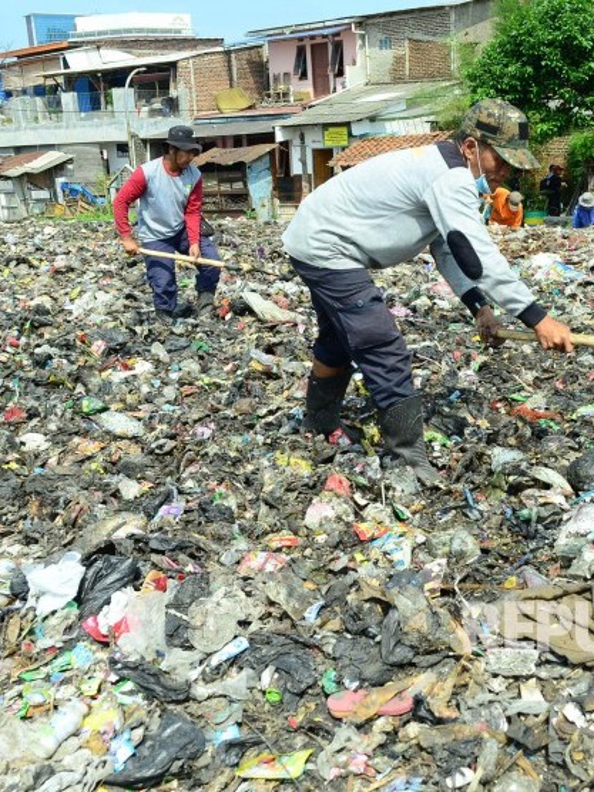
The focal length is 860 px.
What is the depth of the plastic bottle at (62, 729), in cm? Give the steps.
Edge pixels: (83, 702), (36, 754)
Real span ≈ 21.1 cm
Span in pixels = √((83 - 36)² + (754 - 702)²) = 70 px
Distance from the camera = focal length · real span / span in pixels = 860 · 21.1 / 70 = 259.2 cm
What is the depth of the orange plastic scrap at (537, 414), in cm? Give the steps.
Edge pixels: (512, 407), (555, 420)
Real span ≈ 24.1 cm
Span in pixels = √((555 - 512)² + (420 - 407)²) = 45 px
Distance from the camera = focal length · real span / span in pixels = 860 · 24.1 / 45 = 460.6 cm
